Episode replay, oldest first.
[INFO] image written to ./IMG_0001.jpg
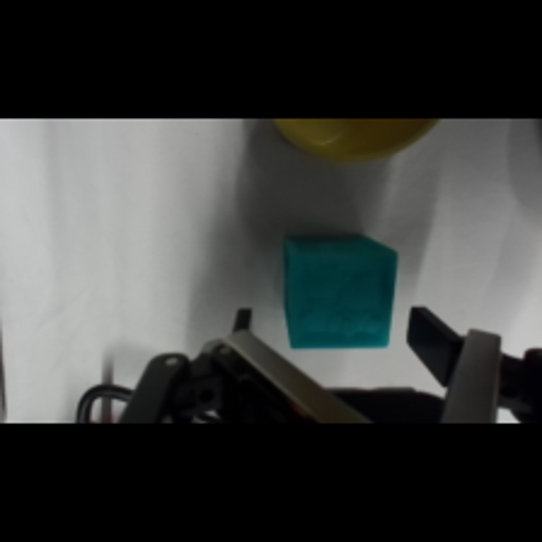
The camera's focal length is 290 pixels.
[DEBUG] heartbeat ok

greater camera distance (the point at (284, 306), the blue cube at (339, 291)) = point at (284, 306)
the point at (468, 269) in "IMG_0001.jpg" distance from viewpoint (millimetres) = 210
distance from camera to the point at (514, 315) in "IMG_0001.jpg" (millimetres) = 222
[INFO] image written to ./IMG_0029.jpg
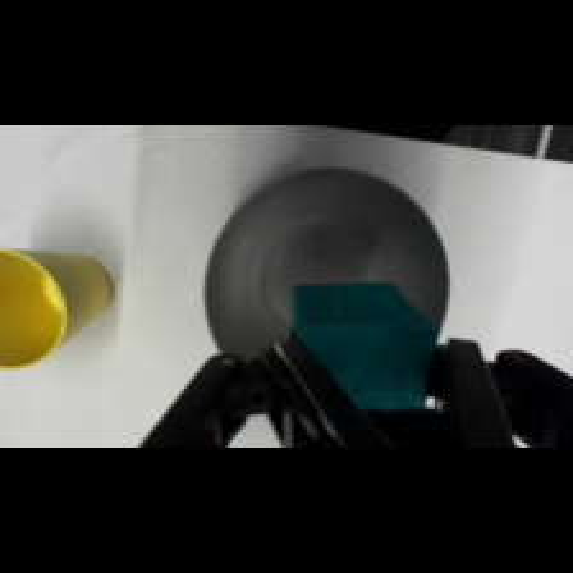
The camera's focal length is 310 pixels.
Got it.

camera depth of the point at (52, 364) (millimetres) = 282
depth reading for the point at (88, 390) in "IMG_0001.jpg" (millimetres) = 189
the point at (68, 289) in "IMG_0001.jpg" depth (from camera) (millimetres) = 204
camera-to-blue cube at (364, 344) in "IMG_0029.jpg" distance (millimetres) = 117
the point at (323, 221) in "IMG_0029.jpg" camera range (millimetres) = 264
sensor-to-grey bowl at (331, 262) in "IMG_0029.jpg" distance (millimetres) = 275
